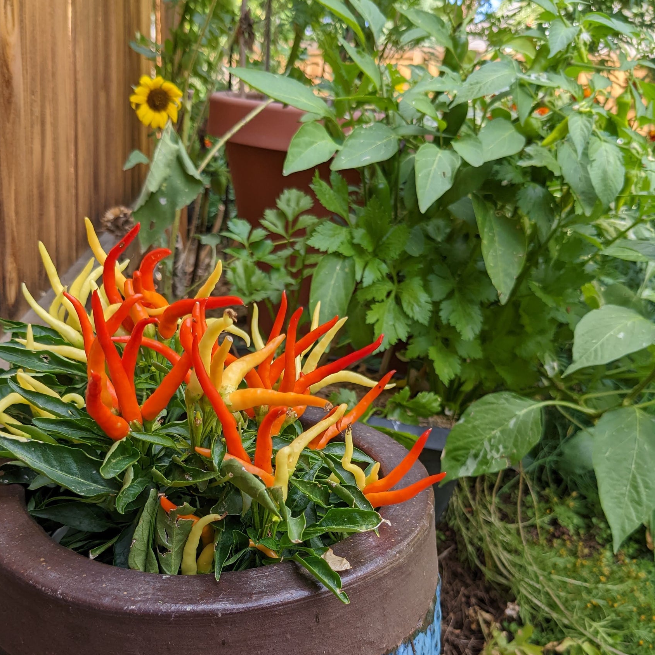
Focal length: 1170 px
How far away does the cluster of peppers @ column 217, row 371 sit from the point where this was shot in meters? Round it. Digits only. 0.68
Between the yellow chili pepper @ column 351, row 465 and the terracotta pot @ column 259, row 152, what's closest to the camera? yellow chili pepper
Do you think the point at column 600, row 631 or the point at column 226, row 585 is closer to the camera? point at column 226, row 585
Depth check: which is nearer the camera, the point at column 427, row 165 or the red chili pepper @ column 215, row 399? red chili pepper @ column 215, row 399
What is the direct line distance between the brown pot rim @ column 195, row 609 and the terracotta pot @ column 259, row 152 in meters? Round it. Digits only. 1.08
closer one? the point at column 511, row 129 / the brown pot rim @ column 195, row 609 brown pot rim @ column 195, row 609
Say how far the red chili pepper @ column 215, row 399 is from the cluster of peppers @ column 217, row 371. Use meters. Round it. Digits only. 0.03
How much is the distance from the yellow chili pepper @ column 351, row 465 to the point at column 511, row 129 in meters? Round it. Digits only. 0.52
